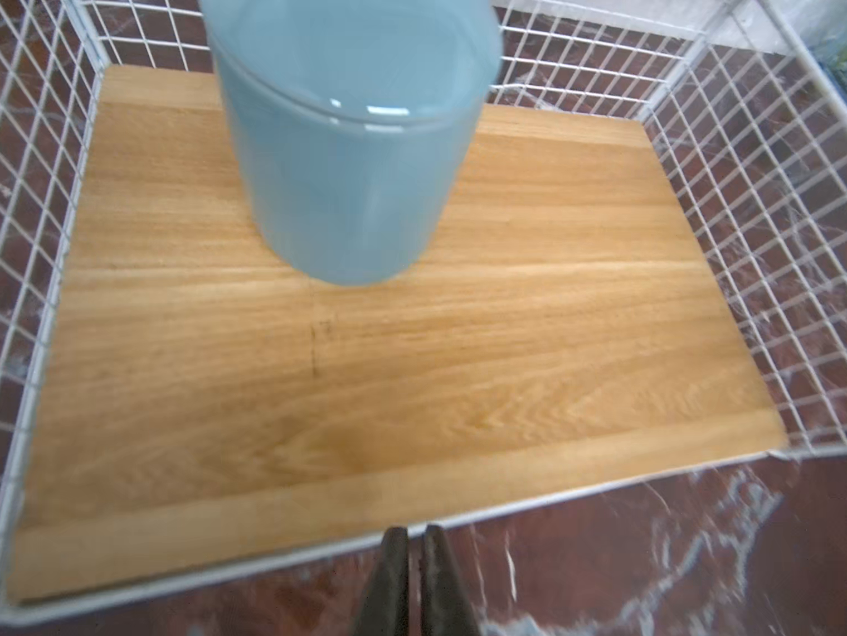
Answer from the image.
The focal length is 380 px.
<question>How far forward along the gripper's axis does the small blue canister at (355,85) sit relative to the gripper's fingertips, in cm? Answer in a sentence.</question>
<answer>For the fingertips to be even with the small blue canister at (355,85), the arm must advance 3.2 centimetres.</answer>
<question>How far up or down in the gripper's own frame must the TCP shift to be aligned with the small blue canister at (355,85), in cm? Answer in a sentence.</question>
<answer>For the arm to point straight at the small blue canister at (355,85), its up/down shift in the end effector's frame is 9.6 centimetres up.</answer>
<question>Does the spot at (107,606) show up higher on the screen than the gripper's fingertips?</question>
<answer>No.</answer>
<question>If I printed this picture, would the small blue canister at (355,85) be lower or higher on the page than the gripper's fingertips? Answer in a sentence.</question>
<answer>The small blue canister at (355,85) is higher in the picture.</answer>
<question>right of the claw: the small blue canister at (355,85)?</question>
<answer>no</answer>
